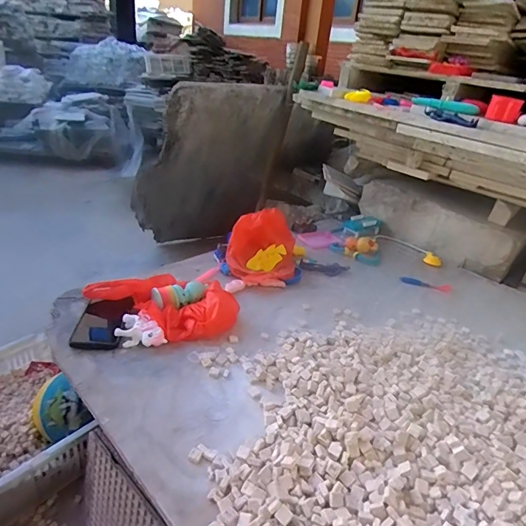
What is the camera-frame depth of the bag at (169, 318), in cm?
83.6
